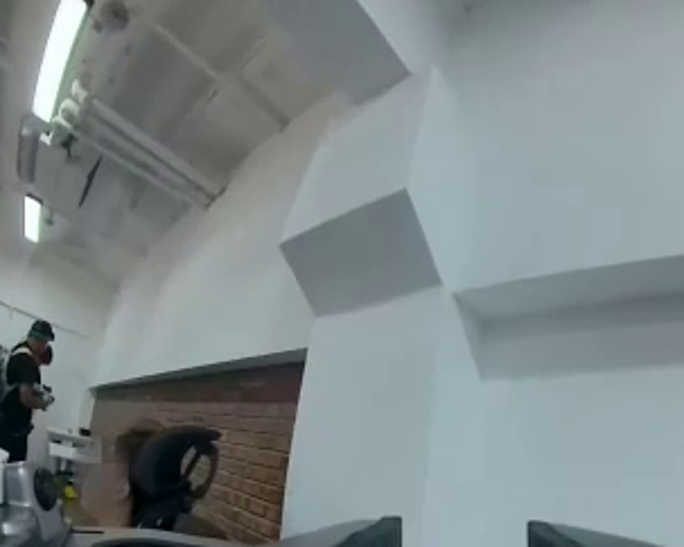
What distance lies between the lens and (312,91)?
2285 millimetres

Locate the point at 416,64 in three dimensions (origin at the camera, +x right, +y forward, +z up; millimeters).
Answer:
(188, 1021, 659)

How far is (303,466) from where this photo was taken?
28.74 inches

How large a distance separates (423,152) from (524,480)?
28.99 inches

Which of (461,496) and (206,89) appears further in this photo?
(206,89)

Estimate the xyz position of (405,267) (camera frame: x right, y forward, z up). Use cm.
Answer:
(13.0, 72.7, 1.4)

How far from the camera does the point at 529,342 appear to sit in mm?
661

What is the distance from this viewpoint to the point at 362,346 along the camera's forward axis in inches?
30.10

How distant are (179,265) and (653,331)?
2937mm

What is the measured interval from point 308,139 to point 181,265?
1.38 m

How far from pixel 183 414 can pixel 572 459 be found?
1.98 m

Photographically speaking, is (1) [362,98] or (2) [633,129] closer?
(2) [633,129]

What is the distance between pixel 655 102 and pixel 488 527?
1.05m

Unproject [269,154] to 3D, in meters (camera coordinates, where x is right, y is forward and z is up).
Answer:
(-0.496, 2.404, 0.784)

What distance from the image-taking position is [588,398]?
1.667 ft

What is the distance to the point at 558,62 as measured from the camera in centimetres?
87.2

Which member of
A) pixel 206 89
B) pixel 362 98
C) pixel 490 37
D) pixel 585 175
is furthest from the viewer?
pixel 206 89

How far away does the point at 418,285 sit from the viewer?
720 millimetres

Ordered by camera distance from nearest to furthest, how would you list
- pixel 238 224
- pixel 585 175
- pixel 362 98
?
pixel 585 175 < pixel 362 98 < pixel 238 224

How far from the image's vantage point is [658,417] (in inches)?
15.47

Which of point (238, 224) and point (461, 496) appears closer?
point (461, 496)

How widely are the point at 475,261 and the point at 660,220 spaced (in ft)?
1.24

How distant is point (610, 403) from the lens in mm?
471
